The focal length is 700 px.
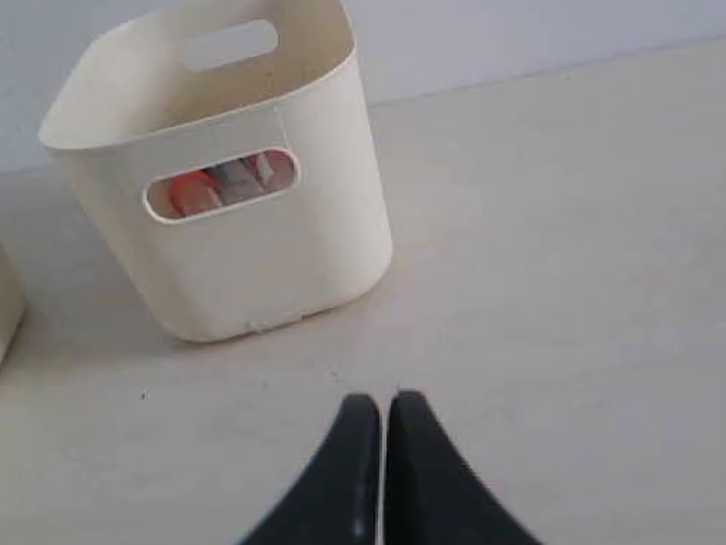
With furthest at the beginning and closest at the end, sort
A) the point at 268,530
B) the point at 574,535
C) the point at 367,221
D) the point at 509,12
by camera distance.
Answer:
the point at 509,12 > the point at 367,221 > the point at 574,535 > the point at 268,530

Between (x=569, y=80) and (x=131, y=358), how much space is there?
42.1 centimetres

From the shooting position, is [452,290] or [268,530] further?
[452,290]

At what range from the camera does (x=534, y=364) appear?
35.6 cm

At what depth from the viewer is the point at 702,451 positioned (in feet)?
0.96

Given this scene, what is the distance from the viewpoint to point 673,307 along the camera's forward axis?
0.36 metres

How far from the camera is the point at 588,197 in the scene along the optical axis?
0.46 meters

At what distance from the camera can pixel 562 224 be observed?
0.44 metres

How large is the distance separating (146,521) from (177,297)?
126 millimetres

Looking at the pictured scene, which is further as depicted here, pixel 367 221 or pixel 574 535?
pixel 367 221

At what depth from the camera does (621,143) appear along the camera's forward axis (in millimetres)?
502

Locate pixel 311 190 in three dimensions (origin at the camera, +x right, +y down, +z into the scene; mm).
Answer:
(-27, -44, 374)

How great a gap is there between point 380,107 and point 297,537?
61.8 centimetres

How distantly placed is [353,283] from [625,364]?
161 mm

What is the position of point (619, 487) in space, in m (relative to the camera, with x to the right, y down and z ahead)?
(0.106, 0.089, 0.291)

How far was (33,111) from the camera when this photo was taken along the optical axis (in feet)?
2.36

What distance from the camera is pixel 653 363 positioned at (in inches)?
13.26
